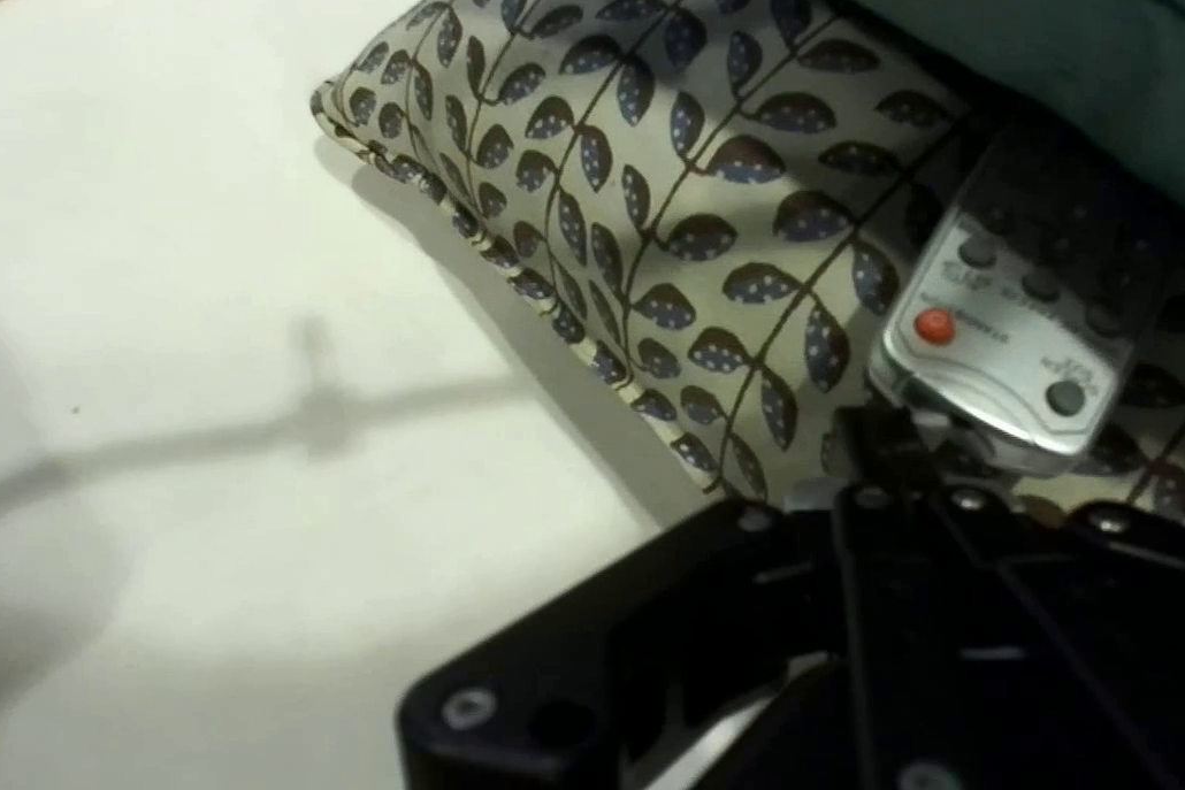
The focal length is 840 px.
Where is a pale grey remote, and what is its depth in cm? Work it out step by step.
Position in the image: (1026, 303)
Opposite edges: (930, 242), (1132, 357)
Size in the image = √((1132 − 930)² + (357 − 242)²) = 232 px
Physical size ≈ 4.8 cm
Depth = focal length × physical size ÷ size in the image = 840 × 4.8 ÷ 232 = 17.4 cm
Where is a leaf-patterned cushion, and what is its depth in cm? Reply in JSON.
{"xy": [694, 153], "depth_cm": 23.1}
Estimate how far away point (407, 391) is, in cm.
32.6
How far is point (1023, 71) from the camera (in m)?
0.16
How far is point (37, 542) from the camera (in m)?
0.30
